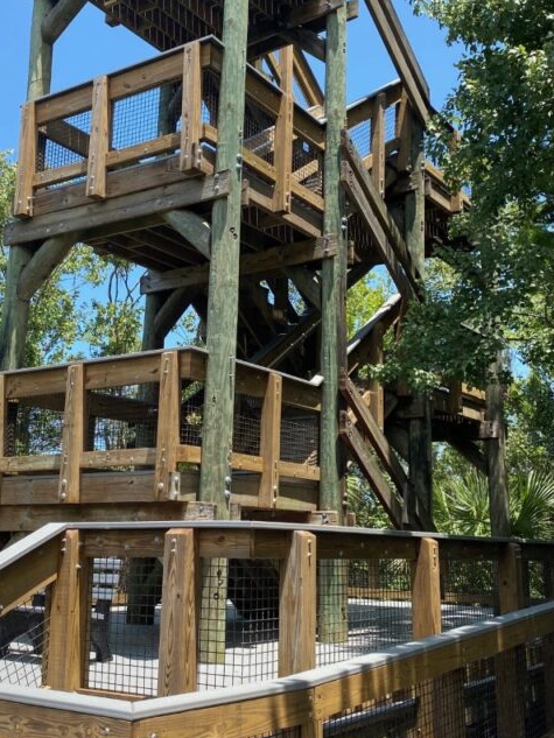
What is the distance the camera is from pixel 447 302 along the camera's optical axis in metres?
8.33

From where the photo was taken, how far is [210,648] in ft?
16.7

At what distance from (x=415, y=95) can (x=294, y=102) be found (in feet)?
10.0

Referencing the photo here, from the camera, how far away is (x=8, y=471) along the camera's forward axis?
7.53 metres

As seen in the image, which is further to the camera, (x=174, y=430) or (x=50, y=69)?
(x=50, y=69)

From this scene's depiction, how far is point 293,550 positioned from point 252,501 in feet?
12.5

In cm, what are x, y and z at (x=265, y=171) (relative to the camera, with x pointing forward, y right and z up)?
(814, -11, 186)

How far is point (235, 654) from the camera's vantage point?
5088 millimetres

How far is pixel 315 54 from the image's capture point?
977cm

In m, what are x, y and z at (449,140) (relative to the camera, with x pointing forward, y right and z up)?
(9.29, 1.85, 2.45)

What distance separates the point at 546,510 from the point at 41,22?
1109 cm

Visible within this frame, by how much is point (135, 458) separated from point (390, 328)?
501cm

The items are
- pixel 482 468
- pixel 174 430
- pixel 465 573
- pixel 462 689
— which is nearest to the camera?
pixel 462 689

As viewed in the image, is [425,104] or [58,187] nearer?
[58,187]

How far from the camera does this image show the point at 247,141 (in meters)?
8.86

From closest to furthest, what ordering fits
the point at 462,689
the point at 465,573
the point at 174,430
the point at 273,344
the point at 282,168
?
the point at 462,689
the point at 465,573
the point at 174,430
the point at 282,168
the point at 273,344

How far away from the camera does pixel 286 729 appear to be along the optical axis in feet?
9.89

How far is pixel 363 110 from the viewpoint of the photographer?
10.8 metres

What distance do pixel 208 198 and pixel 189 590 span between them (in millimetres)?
4405

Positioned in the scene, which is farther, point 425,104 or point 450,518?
point 450,518

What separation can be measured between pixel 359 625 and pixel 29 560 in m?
2.74

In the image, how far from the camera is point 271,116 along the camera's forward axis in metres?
8.63

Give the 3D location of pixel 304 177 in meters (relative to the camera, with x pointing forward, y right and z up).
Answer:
(9.16, 0.30, 2.03)
